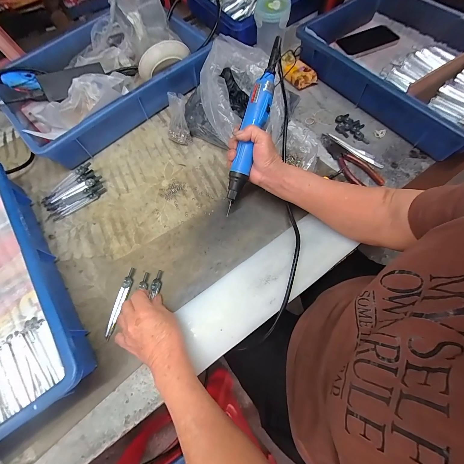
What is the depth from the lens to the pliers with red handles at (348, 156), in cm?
45.3
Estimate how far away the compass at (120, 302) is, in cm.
37.7
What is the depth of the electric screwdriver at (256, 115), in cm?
37.7
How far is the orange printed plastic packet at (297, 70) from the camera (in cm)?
54.1
